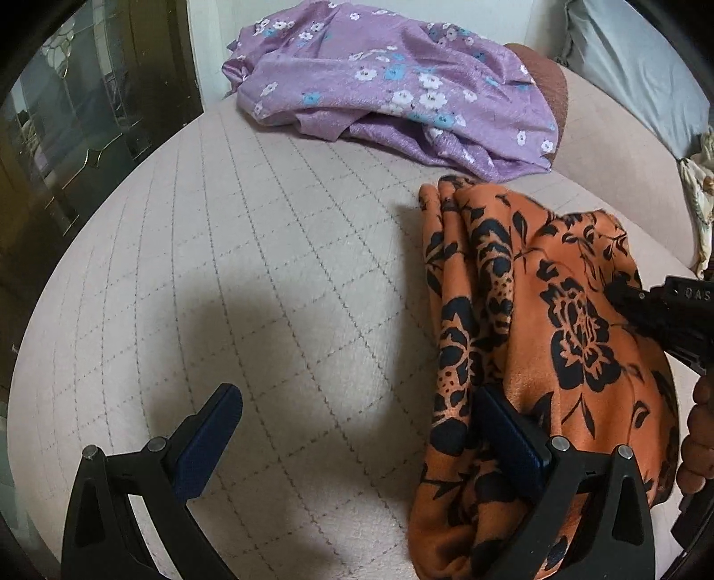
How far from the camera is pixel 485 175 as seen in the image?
252mm

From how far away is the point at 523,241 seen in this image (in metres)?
0.141

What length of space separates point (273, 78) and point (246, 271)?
269mm

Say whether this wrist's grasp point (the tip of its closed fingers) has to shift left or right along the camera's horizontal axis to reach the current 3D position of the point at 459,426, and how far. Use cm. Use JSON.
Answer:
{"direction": "right", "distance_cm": 4.4}

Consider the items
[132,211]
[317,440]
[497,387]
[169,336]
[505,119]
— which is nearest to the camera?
[497,387]

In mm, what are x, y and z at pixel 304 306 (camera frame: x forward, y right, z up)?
(164, -31, 0)

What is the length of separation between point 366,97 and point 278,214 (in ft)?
0.500

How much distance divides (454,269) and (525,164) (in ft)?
0.978

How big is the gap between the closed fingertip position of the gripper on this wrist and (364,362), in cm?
1.9

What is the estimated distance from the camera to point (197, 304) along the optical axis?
15.9 cm

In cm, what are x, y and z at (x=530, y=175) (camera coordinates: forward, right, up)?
(29.7, 24.7, 18.4)

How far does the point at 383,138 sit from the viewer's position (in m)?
0.251

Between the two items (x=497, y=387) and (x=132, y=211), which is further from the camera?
(x=132, y=211)

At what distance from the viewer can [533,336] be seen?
10.0 cm

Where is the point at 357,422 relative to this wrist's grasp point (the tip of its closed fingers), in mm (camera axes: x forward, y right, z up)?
(1, 1, -24)

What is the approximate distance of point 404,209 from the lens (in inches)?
8.61

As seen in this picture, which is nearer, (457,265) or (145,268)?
(457,265)

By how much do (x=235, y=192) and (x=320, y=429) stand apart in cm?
21.3

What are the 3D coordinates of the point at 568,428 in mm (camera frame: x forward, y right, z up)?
(81, 89, -51)

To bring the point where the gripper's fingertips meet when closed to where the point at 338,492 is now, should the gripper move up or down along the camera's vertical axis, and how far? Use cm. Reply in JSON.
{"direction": "down", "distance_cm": 5.6}

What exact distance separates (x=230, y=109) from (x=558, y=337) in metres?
0.509

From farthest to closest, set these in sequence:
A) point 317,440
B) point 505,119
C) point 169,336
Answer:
1. point 505,119
2. point 169,336
3. point 317,440

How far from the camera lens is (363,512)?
0.106m

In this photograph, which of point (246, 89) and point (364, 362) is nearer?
point (364, 362)

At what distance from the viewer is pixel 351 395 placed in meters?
0.139

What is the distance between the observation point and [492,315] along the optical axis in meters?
0.116

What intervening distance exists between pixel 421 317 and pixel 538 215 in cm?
11.3
